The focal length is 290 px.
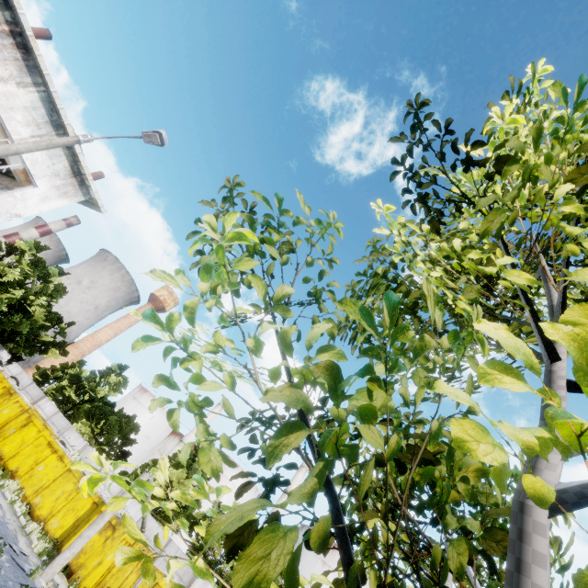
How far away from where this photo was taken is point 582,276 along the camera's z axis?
4.87 ft

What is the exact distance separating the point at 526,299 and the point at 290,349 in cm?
240

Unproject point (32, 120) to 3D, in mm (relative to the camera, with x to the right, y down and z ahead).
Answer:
(-10551, -6991, 11867)

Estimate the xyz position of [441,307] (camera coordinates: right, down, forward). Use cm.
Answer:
(78, 7, 156)

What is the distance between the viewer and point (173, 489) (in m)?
23.7

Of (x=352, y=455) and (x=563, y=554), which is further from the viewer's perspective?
(x=563, y=554)

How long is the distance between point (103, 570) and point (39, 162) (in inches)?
764

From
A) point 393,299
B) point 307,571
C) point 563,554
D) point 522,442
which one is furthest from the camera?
point 307,571

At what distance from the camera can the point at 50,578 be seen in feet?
38.4

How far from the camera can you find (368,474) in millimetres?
1264

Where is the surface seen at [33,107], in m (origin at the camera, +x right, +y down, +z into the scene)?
(-10.42, -7.48, 11.76)

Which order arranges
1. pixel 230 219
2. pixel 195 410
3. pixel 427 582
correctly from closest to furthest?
pixel 230 219
pixel 195 410
pixel 427 582

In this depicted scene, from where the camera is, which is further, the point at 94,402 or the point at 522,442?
the point at 94,402

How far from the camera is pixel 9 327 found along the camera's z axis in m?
28.3

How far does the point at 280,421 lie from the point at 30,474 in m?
24.0

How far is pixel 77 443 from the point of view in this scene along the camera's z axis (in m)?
25.9

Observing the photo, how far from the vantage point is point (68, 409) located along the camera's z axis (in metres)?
32.7

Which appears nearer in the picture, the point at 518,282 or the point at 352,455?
the point at 352,455

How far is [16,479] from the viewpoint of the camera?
55.9 feet

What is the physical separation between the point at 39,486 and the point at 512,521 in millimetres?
23846

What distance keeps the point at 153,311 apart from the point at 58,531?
69.6 ft

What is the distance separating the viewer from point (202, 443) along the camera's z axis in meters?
27.4

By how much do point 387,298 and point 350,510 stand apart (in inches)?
104
